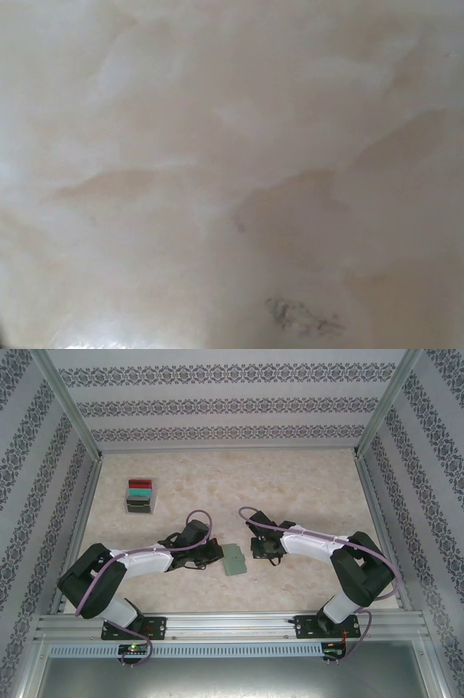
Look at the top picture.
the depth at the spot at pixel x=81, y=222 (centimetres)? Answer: around 10.7cm
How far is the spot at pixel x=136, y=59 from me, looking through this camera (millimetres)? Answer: around 101mm
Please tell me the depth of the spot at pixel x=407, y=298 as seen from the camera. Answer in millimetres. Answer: around 94mm
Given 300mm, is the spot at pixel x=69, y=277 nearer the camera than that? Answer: yes
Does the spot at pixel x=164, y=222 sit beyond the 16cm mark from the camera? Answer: no
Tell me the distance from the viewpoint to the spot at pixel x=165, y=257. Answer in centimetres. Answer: around 10.4cm
